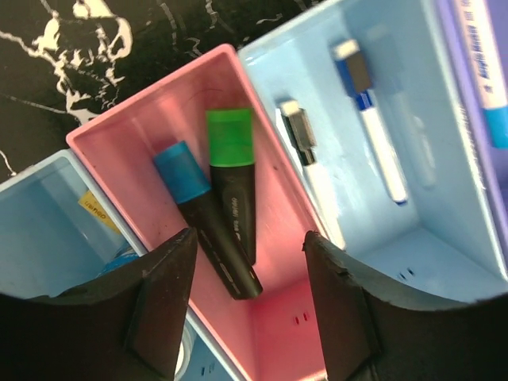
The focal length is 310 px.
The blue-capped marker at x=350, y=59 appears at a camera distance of 17.5 centimetres.
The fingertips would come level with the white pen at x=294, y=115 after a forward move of 7.0 centimetres.
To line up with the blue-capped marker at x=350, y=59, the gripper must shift right.
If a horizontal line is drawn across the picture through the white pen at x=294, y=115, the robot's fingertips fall below it.
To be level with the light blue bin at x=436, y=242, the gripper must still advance 2.8 centimetres.
